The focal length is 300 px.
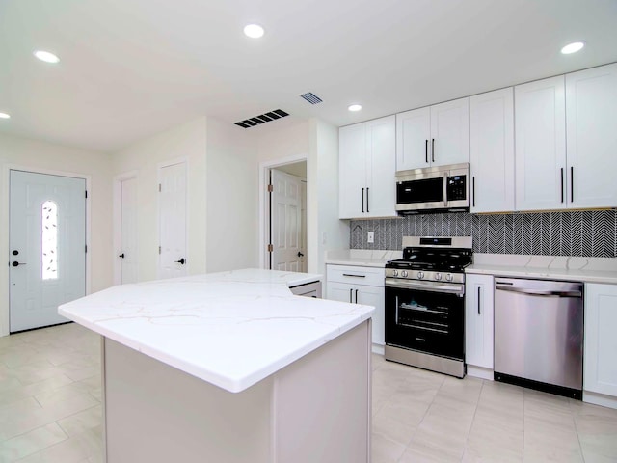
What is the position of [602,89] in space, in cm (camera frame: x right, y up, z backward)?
(232, 112, -236)

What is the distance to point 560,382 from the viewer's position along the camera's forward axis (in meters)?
2.27

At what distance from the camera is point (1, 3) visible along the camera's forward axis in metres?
1.72

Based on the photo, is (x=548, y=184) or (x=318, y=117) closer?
(x=548, y=184)

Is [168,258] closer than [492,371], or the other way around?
[492,371]

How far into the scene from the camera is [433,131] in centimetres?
308

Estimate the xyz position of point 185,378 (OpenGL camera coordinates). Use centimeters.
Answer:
(-45, -54, -110)

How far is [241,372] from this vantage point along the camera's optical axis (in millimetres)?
725

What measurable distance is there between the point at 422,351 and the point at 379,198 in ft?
5.43

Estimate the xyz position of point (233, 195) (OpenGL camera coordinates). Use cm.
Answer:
(-93, 45, -371)

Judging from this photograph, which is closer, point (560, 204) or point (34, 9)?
point (34, 9)

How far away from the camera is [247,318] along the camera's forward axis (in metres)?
1.16

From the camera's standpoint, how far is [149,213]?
413cm

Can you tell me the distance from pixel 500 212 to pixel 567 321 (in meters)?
1.04

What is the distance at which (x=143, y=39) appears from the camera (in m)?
2.02

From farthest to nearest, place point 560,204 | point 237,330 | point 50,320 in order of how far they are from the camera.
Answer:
point 50,320 > point 560,204 > point 237,330

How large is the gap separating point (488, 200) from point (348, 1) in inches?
82.4

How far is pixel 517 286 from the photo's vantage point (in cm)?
242

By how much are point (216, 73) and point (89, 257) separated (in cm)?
383

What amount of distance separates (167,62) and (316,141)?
5.43 feet

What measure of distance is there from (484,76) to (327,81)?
1.33 meters

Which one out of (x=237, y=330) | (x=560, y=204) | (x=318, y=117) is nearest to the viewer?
(x=237, y=330)

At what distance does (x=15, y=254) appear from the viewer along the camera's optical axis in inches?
157
